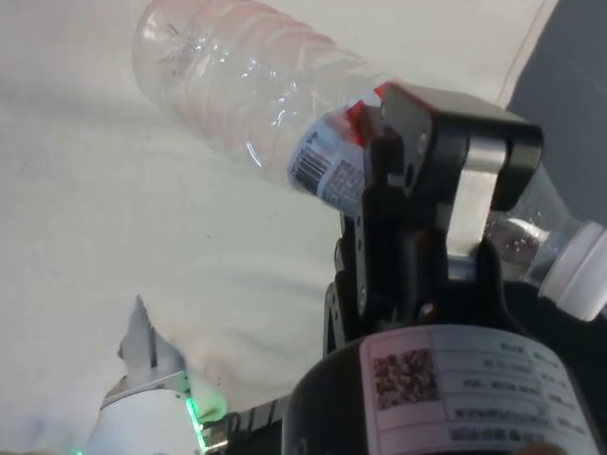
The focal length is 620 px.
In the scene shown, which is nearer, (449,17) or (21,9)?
(21,9)

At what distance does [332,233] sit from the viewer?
0.745 metres

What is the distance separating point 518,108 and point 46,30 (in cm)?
120.5

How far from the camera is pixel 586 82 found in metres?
1.246

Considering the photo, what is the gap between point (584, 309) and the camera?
19.6 cm

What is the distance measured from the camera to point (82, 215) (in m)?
0.542

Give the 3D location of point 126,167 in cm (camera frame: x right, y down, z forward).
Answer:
(-15.0, -5.1, 52.5)

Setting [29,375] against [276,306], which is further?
[276,306]

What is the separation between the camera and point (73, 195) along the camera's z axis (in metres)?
0.521

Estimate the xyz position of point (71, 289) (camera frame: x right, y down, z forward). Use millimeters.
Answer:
(-227, 61, 605)

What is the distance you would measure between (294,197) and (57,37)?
0.997ft

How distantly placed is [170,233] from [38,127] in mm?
182

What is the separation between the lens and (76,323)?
0.646 metres

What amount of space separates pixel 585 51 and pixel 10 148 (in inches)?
44.26

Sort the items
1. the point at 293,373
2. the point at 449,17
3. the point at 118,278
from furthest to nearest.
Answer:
the point at 293,373
the point at 118,278
the point at 449,17

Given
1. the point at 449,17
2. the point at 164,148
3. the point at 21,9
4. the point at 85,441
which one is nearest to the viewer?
the point at 21,9

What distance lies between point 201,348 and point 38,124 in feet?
1.362

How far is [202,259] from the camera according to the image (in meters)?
0.666

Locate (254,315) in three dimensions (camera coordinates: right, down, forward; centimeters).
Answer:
(-6.4, 11.5, 80.2)

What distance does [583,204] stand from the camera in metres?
1.315

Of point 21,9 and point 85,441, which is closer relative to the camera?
point 21,9

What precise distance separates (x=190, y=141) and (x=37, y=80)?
13.7cm

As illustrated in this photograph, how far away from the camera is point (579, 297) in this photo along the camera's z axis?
0.196m
